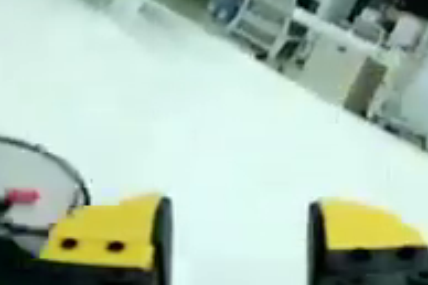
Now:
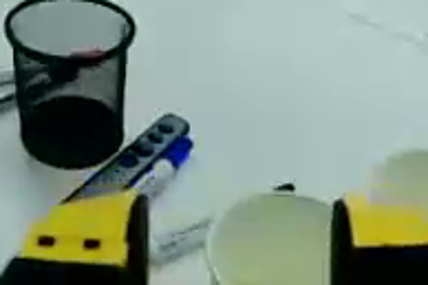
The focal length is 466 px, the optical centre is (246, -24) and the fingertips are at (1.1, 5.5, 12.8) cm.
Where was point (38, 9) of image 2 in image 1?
out of view
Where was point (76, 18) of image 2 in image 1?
[17, 155]
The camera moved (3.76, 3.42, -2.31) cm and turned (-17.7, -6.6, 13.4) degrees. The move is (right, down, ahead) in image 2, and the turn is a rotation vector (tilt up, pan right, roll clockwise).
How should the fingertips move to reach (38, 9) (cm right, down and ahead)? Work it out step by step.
In image 1: out of view, so can't triangulate
Depth by eye ~ 31.6 cm
Right of the camera ~ -15.2 cm
Down from the camera ~ 2.4 cm
From the fingertips = (right, down, depth) - fingertips = (-15.2, 2.4, 31.6) - (1.1, 5.5, 12.8) = (-16.3, -3.1, 18.8) cm
Between the fingers? no
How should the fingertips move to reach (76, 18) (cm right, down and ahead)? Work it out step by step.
In image 1: (17, 155)
Lens distortion: too large to triangulate
Depth by eye ~ 33.6 cm
Right of the camera ~ -12.9 cm
Down from the camera ~ 3.2 cm
From the fingertips = (right, down, depth) - fingertips = (-12.9, 3.2, 33.6) - (1.1, 5.5, 12.8) = (-14.0, -2.3, 20.8) cm
Between the fingers? no
